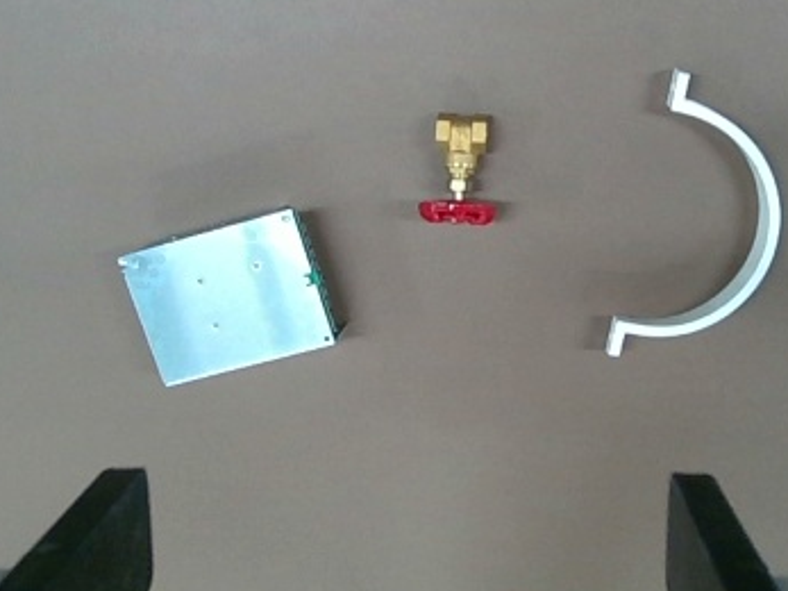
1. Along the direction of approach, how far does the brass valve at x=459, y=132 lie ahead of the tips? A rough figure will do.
Roughly 43cm.
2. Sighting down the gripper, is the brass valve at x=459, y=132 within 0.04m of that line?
no
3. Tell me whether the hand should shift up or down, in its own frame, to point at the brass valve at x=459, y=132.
Up.
